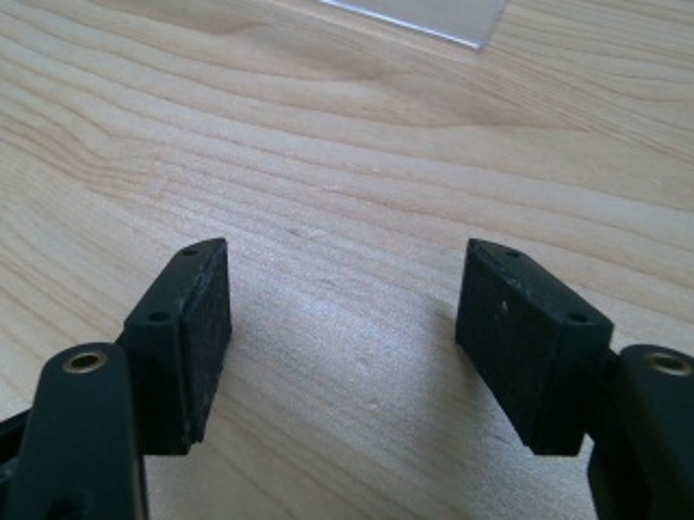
what depth is pixel x=79, y=115 at
Measure in mm. Answer: 140 millimeters
i need the depth for pixel x=189, y=486
Measure in mm. Answer: 94 millimeters
How far away from the viewer does pixel x=53, y=332 sit in mm? Answer: 107 millimeters
Pixel x=376, y=66 vs pixel x=369, y=209: is the first one farther from the camera? Answer: yes
Please tell me the depth of pixel x=92, y=497 as seen from the camera. Measure in mm. Answer: 43 millimeters
Could you estimate how far pixel x=287, y=83 is from the camera in mm? Answer: 152 millimeters
